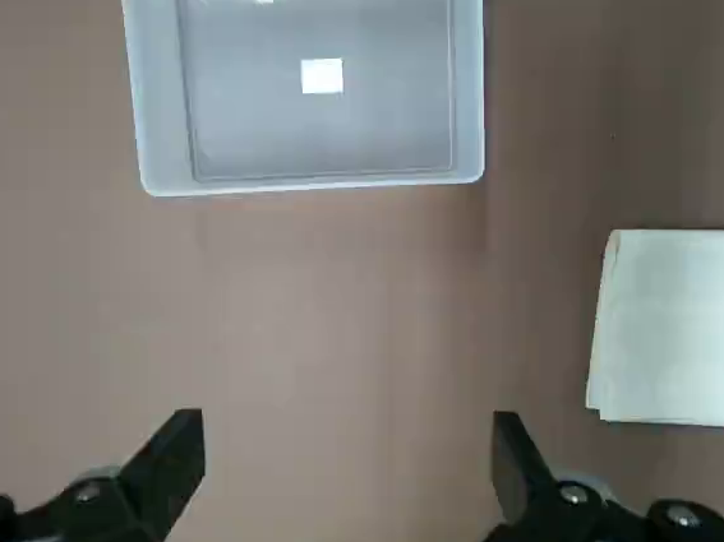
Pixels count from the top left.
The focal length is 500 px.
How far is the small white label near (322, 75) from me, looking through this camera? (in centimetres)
54.7
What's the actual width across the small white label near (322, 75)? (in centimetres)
4.5
